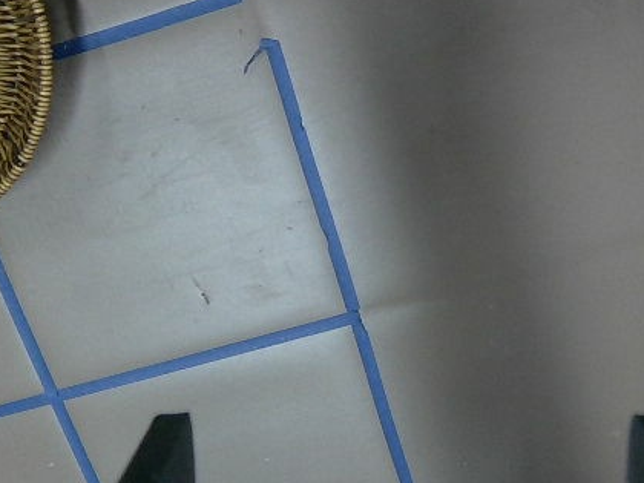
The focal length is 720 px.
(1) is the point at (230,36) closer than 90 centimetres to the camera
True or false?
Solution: True.
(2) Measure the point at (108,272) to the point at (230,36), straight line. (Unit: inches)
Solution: 7.7 inches.
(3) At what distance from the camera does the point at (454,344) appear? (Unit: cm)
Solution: 53.8 centimetres.
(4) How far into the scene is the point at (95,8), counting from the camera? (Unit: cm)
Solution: 46.4 centimetres.
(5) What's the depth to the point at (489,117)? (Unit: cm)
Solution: 47.7 centimetres.
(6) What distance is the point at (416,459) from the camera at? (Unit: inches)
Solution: 22.6 inches.
